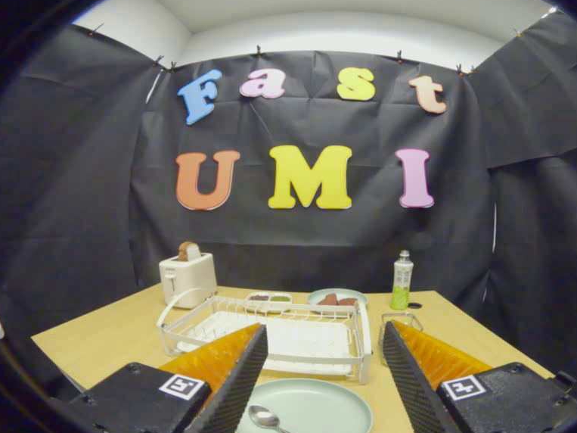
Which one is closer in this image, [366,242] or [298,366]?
[298,366]

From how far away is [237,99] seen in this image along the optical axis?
1086 mm

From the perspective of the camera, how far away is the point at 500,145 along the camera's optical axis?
781 mm

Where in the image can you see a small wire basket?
(401, 319)

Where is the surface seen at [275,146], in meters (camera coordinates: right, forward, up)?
(-0.066, 1.054, 0.359)

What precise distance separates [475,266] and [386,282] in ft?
1.504

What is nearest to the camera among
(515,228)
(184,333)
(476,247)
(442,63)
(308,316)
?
(184,333)

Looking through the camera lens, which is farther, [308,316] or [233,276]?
[233,276]

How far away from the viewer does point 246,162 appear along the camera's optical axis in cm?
106.0

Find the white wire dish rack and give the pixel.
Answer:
[274, 330]

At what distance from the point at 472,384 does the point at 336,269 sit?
3.190ft

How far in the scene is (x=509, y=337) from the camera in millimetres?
572

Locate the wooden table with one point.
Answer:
(95, 343)

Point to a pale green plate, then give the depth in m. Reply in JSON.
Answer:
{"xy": [323, 410], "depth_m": 0.245}

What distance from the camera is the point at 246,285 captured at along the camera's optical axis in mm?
1030

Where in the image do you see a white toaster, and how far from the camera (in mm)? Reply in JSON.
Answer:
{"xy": [187, 277], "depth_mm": 675}

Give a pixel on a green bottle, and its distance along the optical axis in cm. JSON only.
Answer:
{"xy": [401, 278], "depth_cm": 67.8}

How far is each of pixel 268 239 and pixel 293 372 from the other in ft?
2.314

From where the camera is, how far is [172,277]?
65.4 cm

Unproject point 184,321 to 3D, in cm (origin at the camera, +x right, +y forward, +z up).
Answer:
(-24.4, 46.2, -25.8)

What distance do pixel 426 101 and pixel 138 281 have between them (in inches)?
71.88

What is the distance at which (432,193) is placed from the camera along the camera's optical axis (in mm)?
946

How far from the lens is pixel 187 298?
675 millimetres
